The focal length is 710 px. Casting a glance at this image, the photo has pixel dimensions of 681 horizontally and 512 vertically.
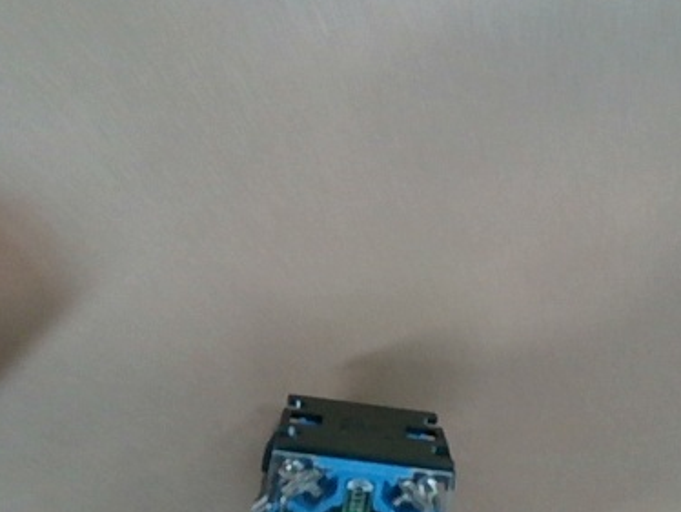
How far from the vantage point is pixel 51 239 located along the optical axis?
6.29 inches

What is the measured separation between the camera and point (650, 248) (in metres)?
0.162

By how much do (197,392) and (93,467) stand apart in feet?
0.101

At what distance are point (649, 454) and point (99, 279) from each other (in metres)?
0.139

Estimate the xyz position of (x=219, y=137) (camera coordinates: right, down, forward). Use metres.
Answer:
(-0.026, -0.025, 0.157)

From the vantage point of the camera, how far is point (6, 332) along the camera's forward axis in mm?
163

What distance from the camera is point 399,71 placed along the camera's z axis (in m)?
0.155

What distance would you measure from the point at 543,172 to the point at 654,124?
0.091ft

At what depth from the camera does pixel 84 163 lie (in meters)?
0.158

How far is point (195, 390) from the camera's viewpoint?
6.51 inches

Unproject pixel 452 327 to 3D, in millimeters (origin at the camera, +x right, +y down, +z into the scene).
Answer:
(27, 17, 164)

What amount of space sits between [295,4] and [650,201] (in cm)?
9.1

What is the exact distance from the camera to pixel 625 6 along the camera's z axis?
0.154 metres

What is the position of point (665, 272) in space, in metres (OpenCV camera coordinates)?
(0.078, 0.004, 0.163)

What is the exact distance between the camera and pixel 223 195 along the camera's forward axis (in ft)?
0.521

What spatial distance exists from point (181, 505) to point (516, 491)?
83 millimetres

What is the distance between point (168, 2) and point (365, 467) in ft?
0.335

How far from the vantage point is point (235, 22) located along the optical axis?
0.504ft
